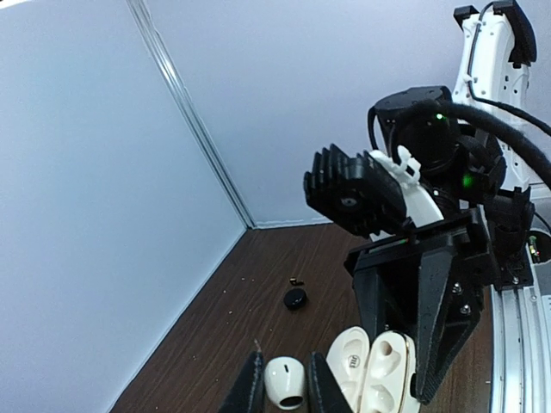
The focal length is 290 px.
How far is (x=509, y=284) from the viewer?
37.2 centimetres

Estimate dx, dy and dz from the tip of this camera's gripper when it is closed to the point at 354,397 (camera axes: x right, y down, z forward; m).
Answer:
(0.033, 0.035, 0.025)

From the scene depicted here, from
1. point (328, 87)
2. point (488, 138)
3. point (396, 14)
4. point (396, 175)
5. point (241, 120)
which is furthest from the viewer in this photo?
point (241, 120)

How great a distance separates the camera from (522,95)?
0.920 ft

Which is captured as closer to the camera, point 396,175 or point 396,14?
point 396,175

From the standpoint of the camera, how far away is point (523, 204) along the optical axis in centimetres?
33.9

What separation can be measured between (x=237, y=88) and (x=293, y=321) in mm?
604

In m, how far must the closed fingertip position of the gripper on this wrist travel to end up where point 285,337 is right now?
0.462

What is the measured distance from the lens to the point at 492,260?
0.140m

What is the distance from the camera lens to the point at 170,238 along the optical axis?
2.468 feet

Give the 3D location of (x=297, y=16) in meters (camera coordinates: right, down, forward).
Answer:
(0.033, -0.454, 0.556)

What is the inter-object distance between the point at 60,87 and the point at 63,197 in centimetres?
27.1

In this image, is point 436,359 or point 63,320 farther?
point 63,320

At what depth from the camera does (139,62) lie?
697 mm

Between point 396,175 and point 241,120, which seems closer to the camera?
point 396,175

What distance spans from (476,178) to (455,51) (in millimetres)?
427

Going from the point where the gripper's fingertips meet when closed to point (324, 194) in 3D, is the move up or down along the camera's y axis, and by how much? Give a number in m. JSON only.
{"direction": "up", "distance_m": 0.062}

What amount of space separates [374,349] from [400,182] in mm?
92

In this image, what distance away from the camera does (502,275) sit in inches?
15.48

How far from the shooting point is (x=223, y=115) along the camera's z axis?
0.807m

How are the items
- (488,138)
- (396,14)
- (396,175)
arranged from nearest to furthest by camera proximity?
(396,175) < (488,138) < (396,14)

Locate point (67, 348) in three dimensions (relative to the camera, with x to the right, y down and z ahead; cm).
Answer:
(-47.2, 29.1, 46.9)

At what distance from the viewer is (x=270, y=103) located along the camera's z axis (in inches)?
28.45

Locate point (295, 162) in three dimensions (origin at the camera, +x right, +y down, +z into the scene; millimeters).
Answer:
(35, -148, 800)

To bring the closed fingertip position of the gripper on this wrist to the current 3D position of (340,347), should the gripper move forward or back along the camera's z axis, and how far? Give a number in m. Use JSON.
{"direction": "forward", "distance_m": 0.039}

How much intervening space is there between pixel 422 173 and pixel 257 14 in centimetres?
61.5

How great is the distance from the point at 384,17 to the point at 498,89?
0.369m
